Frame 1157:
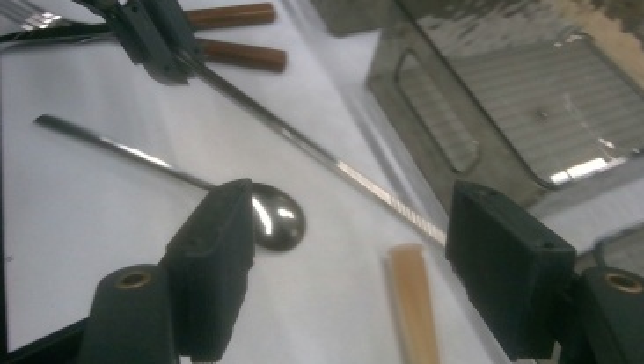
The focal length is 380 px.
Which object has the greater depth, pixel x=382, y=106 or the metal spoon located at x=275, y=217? pixel x=382, y=106
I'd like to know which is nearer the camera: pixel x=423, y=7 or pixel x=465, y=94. pixel x=465, y=94
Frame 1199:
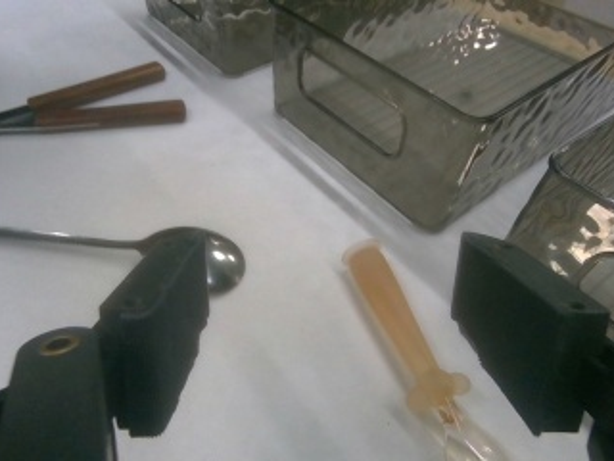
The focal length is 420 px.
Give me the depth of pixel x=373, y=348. 18.8 centimeters
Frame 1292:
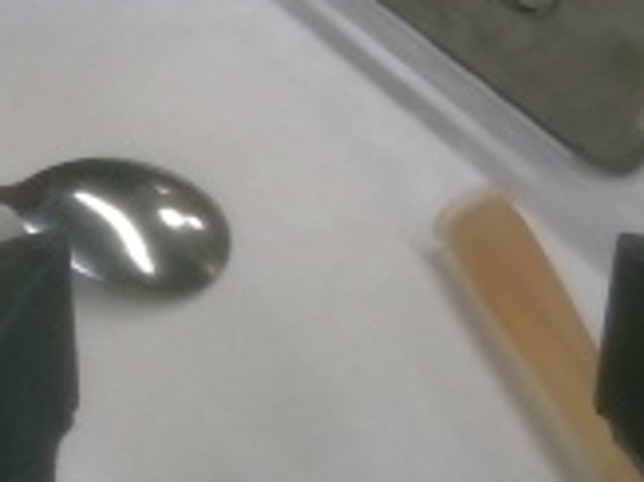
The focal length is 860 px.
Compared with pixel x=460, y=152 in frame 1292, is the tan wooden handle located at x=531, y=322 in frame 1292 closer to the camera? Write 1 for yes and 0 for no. 1
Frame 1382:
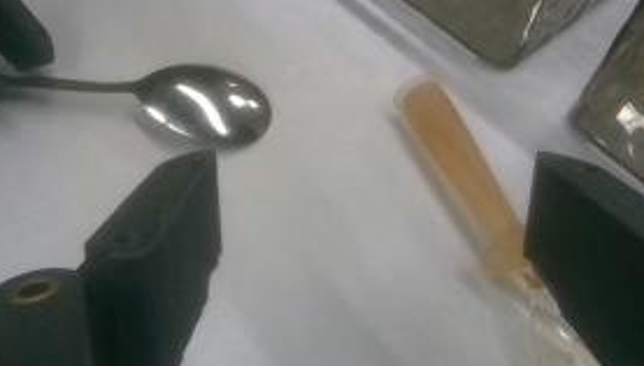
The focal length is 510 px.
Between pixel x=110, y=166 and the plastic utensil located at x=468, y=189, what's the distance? 13.0 centimeters
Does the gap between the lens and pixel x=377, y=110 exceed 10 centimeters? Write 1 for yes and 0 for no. 1
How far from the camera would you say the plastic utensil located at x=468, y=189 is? 17.5 centimeters
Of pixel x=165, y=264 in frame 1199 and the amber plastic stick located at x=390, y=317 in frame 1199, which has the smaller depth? pixel x=165, y=264 in frame 1199
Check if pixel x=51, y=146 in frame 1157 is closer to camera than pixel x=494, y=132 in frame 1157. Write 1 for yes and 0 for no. 0
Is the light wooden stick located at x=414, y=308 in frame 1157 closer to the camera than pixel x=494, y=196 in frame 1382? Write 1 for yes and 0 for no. 0
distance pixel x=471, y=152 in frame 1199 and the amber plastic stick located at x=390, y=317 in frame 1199 8.2 centimeters
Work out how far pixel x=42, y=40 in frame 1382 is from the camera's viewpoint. 19.7 centimeters
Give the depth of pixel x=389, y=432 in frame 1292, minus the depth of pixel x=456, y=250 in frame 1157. 8.9 centimeters
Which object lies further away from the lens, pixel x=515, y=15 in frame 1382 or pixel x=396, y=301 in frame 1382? pixel x=515, y=15 in frame 1382
